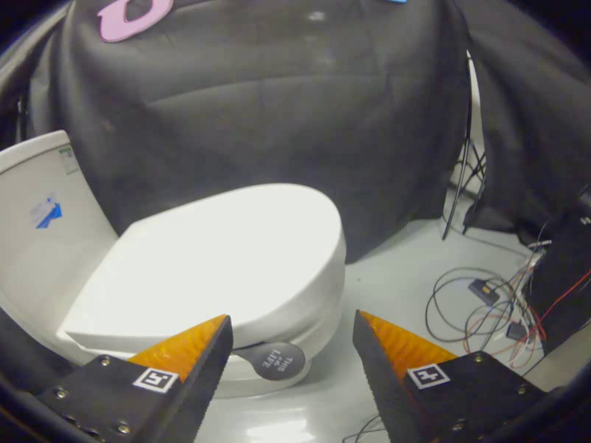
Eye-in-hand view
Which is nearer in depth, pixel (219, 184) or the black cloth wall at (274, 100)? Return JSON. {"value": "black cloth wall at (274, 100)"}
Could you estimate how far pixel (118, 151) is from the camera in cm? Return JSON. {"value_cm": 55.6}
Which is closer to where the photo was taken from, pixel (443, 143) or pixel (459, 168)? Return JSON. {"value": "pixel (443, 143)"}
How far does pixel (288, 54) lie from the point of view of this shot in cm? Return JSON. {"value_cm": 48.4}
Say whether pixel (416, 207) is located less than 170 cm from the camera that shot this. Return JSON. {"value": true}
